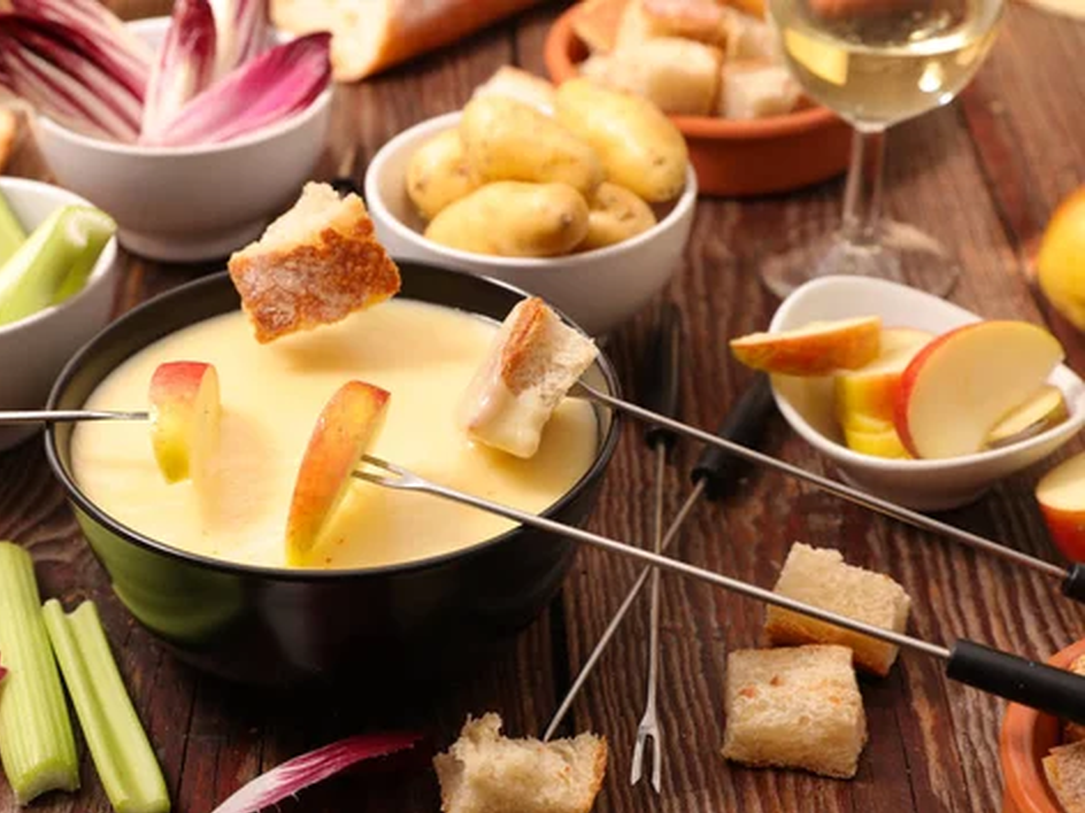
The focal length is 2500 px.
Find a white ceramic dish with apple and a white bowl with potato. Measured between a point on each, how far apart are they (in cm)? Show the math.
White ceramic dish with apple: at (904, 471), depth ≈ 80.9 cm
White bowl with potato: at (539, 219), depth ≈ 84.5 cm
Offset in the image plane ≈ 14.4 cm
Depth offset = 84.5 - 80.9 = 3.6 cm
Distance = sqrt(offset in the image plane^2 + depth offset^2) = sqrt(14.4^2 + 3.6^2) = 14.8 cm
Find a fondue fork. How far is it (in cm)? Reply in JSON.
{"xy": [849, 492], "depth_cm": 72.7}
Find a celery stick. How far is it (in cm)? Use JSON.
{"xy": [24, 667], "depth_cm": 76.6}
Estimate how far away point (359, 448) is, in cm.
71.7
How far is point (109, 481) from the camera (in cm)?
75.3
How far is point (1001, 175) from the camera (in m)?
1.036
